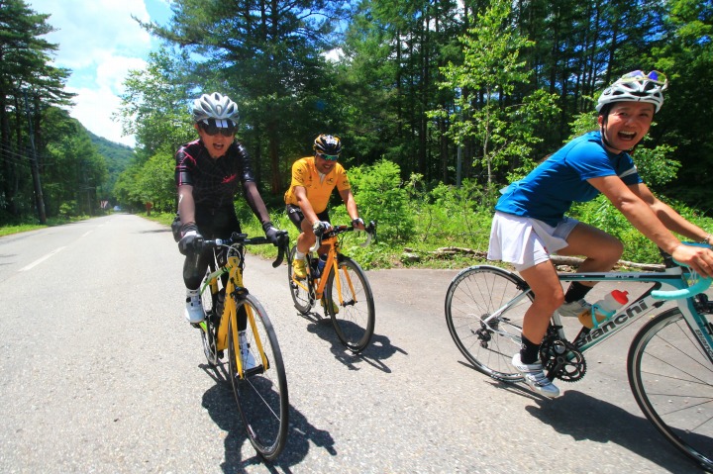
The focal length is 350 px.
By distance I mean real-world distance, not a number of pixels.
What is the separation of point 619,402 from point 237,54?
812 inches

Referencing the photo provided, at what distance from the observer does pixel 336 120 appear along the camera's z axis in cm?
1977

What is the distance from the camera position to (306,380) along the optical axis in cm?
296

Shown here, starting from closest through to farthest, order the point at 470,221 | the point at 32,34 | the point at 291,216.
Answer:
the point at 291,216, the point at 470,221, the point at 32,34

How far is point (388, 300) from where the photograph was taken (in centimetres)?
520

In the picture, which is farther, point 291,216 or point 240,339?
point 291,216

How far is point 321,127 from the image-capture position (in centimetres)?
1939

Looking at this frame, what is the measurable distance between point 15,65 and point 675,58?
45292 millimetres

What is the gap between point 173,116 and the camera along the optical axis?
72.6 ft

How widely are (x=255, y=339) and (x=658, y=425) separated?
8.29 ft

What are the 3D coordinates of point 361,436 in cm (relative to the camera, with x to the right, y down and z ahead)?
(3, 128, 227)

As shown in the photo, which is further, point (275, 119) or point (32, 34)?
point (32, 34)

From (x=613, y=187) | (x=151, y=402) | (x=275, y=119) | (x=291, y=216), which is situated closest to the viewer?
(x=613, y=187)

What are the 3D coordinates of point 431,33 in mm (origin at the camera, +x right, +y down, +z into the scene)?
(5518, -15055, 26156)

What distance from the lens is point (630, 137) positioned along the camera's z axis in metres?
2.16

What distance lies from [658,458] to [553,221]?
1535 mm

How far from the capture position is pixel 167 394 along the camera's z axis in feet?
9.11

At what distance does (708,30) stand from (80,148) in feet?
282

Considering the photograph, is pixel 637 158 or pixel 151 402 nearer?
pixel 151 402

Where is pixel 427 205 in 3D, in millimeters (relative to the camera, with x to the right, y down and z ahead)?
(2162, -967, 10820)

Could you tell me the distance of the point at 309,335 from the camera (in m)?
3.92

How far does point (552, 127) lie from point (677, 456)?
27.5 metres

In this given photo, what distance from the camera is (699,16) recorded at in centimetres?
1764
